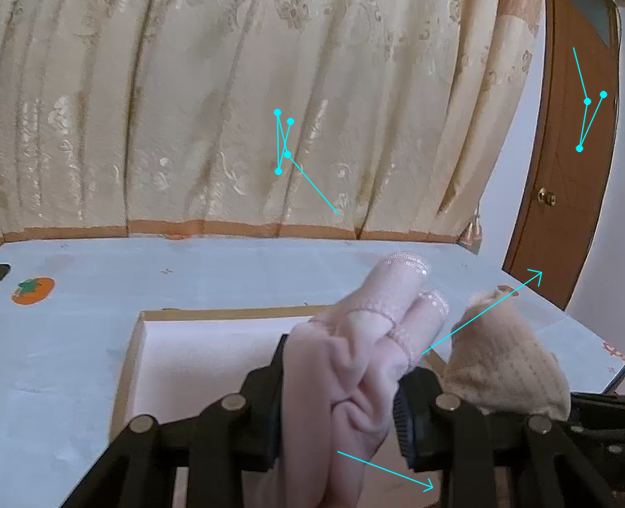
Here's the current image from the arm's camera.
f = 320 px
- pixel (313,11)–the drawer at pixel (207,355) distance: 628 millimeters
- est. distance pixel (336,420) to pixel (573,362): 479 millimeters
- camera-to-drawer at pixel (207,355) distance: 305 millimeters
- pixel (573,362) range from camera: 331 millimeters
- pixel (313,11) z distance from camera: 490 millimeters
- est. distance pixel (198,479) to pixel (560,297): 1895 millimeters
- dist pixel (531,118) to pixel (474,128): 395 millimeters
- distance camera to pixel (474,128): 657 millimeters
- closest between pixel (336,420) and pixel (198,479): pixel (198,479)
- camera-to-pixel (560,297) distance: 1323 millimeters
